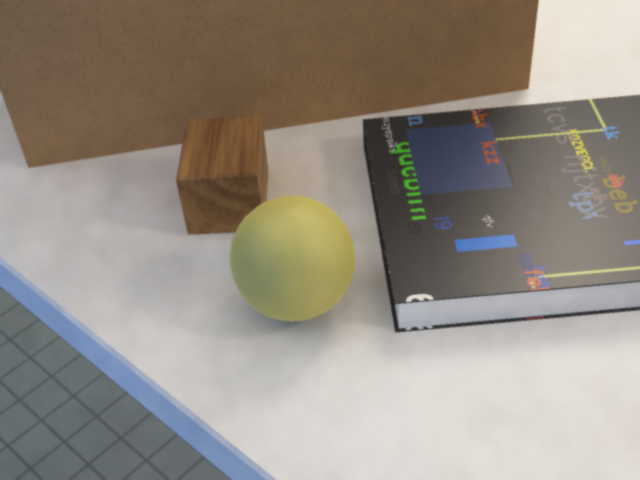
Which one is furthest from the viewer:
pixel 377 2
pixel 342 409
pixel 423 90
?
pixel 423 90

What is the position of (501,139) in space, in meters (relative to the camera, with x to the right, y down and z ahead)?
(0.096, -0.053, 0.475)

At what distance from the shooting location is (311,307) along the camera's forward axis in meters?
0.389

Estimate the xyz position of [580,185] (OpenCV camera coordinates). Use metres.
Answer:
(0.129, -0.027, 0.443)

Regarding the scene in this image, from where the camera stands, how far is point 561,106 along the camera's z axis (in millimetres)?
493

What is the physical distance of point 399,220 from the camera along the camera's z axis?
0.433 meters

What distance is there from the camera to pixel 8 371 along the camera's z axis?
1408mm

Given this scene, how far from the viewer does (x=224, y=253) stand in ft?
1.484

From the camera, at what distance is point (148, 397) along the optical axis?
0.408 metres

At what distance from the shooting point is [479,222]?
0.428 metres

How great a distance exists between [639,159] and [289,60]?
7.64 inches

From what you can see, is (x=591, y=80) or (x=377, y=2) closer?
(x=377, y=2)

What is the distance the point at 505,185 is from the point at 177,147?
0.631ft

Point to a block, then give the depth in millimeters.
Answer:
[221, 173], 438 millimeters

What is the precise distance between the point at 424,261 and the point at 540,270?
52 millimetres

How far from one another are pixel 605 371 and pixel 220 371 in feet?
0.548

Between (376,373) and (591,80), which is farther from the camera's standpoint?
(591,80)

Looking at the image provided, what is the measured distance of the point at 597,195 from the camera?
437 millimetres
